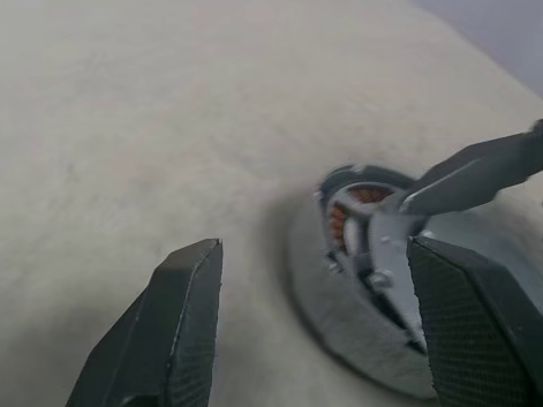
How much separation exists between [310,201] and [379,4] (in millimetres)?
405

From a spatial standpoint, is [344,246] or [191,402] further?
[344,246]

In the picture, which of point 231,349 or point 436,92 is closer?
point 231,349

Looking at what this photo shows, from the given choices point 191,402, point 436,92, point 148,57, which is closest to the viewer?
point 191,402

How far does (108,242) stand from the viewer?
0.428 ft

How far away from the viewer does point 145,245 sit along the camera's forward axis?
13.5 cm

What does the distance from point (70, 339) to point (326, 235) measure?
8.0 cm

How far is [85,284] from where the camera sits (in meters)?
0.118

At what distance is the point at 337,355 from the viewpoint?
0.135 m

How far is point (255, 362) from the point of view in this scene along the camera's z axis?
4.82 inches

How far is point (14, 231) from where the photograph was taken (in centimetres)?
12.0

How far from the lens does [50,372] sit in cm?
9.9

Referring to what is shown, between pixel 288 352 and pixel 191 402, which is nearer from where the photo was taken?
pixel 191 402

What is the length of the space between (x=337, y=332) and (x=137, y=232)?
67 mm

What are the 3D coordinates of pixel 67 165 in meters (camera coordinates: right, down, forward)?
(-0.065, -0.012, 0.144)

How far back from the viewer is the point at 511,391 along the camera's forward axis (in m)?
0.062

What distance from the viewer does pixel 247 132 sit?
0.200 meters

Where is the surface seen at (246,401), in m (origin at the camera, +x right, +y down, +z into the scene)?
(-0.006, 0.050, 0.113)

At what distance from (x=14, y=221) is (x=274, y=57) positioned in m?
0.185

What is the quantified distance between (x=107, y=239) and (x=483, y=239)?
145 millimetres

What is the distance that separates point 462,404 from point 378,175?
114mm

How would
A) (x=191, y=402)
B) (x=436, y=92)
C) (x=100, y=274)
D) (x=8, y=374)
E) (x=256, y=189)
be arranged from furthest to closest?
(x=436, y=92) > (x=256, y=189) > (x=100, y=274) > (x=8, y=374) > (x=191, y=402)

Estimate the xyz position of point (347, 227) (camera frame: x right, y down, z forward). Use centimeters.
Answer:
(2.6, 0.9, 15.9)
